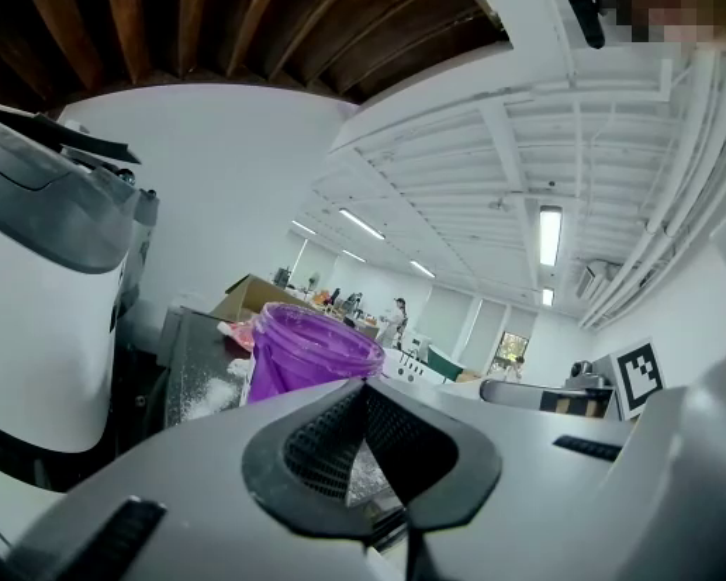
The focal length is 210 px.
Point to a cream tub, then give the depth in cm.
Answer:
no cream tub visible
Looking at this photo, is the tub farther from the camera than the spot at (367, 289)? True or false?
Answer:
false
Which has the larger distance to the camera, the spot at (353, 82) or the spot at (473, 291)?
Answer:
spot at (473, 291)
